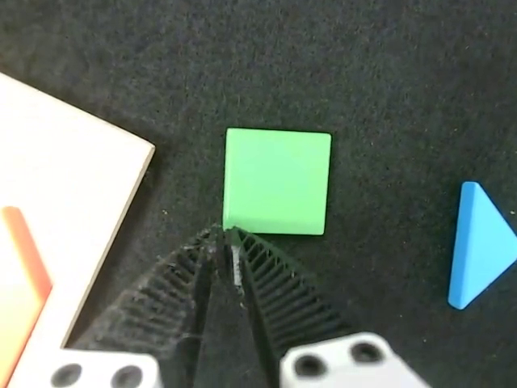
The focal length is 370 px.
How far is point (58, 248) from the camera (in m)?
0.130
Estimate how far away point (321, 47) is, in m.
0.131
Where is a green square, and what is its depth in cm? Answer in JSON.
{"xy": [279, 181], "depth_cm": 12.8}
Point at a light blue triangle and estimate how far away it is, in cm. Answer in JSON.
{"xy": [474, 244], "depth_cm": 13.6}
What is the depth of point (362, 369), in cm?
7.4
